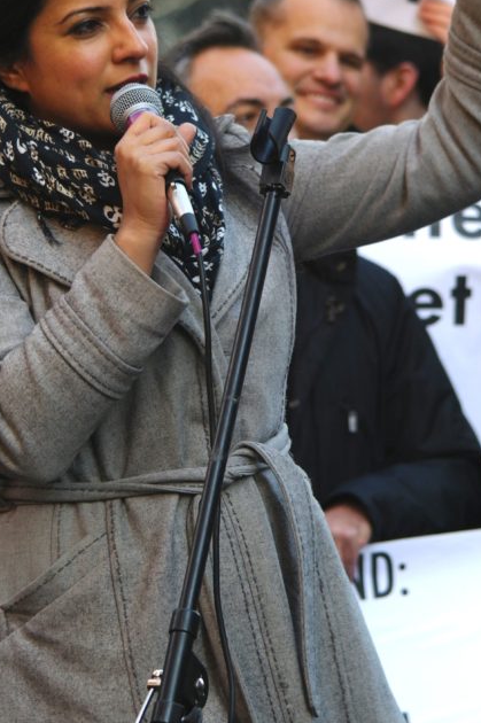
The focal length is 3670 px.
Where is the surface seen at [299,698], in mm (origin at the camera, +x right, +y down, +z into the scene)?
(81, 467, 5100)

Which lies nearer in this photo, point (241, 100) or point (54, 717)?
point (54, 717)

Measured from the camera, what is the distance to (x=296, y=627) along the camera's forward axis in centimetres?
516

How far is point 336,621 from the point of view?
5.31 m

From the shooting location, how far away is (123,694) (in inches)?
198

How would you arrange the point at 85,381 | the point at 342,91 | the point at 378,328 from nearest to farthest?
1. the point at 85,381
2. the point at 378,328
3. the point at 342,91

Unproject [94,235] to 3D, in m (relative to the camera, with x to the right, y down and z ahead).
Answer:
(-0.21, -0.18, 5.38)

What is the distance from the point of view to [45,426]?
15.9 ft

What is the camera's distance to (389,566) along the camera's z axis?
319 inches

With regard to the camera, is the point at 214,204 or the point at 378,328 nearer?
the point at 214,204

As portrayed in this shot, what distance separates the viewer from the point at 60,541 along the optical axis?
5154 millimetres

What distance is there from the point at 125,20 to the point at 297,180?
0.54 metres

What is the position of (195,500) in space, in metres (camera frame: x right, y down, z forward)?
(-0.06, 0.20, 5.14)

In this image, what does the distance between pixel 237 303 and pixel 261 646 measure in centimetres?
54

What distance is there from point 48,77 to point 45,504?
0.66 m

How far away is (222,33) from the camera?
9105 mm

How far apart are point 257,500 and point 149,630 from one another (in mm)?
295

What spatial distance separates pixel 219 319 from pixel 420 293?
3.54 m

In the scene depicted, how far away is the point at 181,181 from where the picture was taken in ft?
15.9

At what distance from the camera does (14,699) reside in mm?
5118

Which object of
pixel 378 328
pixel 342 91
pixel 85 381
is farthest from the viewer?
pixel 342 91

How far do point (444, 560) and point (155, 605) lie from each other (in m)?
3.24

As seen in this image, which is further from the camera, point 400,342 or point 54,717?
point 400,342
